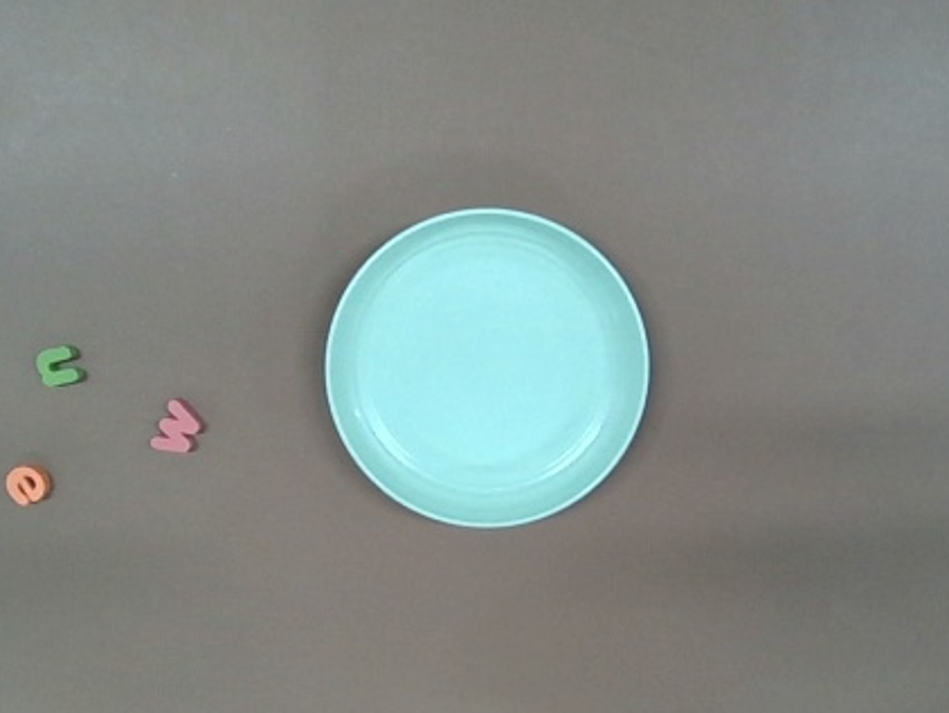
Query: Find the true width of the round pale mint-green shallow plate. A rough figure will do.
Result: 198 mm.
